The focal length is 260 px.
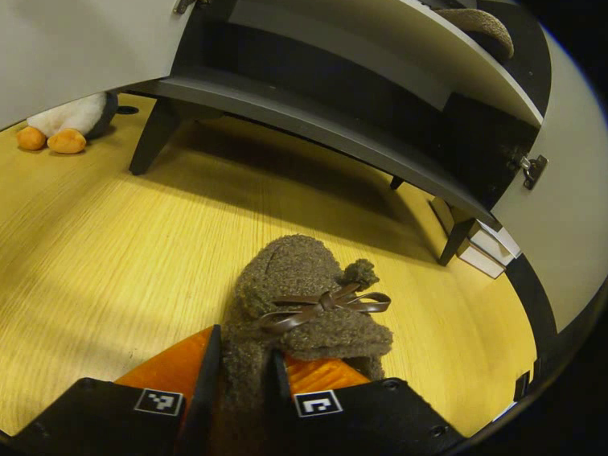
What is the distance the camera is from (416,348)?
0.23 metres

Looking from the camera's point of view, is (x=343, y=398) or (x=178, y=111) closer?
(x=343, y=398)

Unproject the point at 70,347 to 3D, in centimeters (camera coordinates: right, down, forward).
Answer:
(-14.0, 9.2, 9.5)

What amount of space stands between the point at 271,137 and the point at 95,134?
362mm

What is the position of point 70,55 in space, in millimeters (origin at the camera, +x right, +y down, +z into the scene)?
(-105, -97, 55)

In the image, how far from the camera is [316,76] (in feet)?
1.36

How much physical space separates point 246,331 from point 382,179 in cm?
59.2

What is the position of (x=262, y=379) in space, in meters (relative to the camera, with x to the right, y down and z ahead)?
(-0.015, 0.082, 0.102)

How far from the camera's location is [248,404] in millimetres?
92

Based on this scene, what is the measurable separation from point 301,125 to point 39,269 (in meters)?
0.27

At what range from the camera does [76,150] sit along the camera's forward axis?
0.21 m

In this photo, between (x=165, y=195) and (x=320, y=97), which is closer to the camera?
(x=165, y=195)

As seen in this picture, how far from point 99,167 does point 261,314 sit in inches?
10.74

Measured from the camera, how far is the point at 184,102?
20.9 centimetres

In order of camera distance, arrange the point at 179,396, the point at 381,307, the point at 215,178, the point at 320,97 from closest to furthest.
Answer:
the point at 179,396
the point at 381,307
the point at 215,178
the point at 320,97

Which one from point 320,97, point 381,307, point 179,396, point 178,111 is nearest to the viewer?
point 179,396

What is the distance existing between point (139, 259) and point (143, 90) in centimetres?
17.8

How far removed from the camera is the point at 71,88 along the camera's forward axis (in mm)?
72

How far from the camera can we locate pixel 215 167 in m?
0.34

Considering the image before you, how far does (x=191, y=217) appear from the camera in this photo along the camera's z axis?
241 mm

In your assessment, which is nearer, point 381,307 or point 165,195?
point 381,307

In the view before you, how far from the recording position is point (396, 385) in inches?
2.93

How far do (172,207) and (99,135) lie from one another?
212 millimetres
